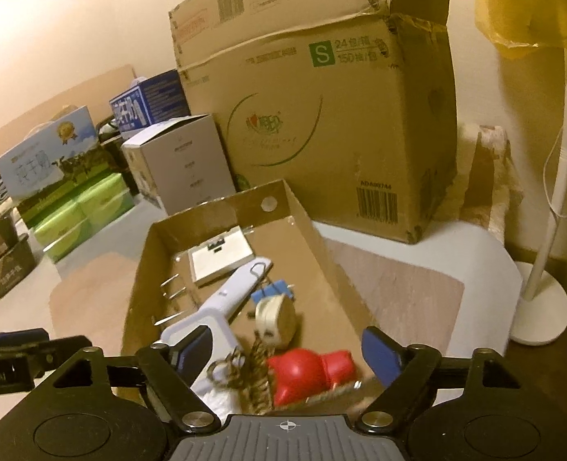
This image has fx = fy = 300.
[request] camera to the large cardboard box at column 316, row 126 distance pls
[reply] Estimated at 36.0 centimetres.
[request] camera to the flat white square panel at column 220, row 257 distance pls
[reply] Estimated at 41.9 centimetres.
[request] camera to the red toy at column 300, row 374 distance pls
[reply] Estimated at 21.3 centimetres.
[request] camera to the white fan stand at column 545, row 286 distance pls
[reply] Estimated at 70.2 centimetres.
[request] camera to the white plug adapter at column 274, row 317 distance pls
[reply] Estimated at 25.7 centimetres.
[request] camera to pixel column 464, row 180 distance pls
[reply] Estimated at 46.5 centimetres.
